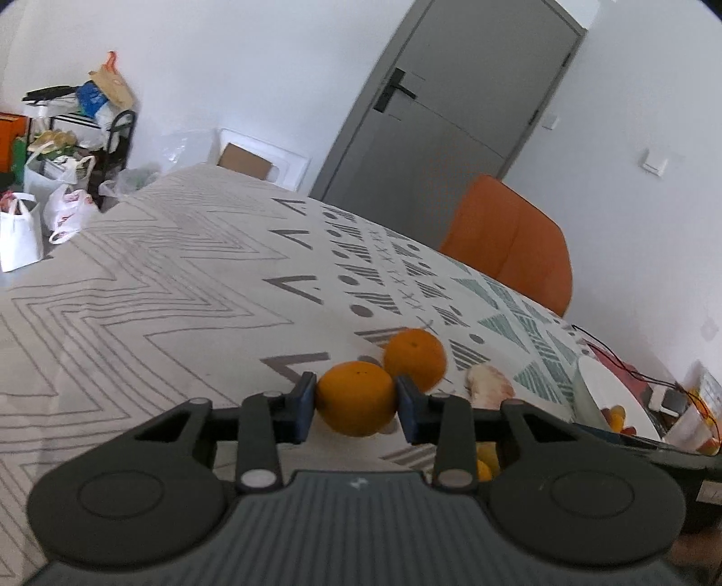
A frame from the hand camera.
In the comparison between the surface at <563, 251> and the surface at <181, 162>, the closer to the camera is the surface at <563, 251>.
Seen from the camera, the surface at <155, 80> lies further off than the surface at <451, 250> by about 43 cm.
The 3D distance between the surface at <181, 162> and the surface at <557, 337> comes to 148 cm.
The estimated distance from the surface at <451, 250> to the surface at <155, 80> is 158 cm.
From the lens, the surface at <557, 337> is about 48 cm away.
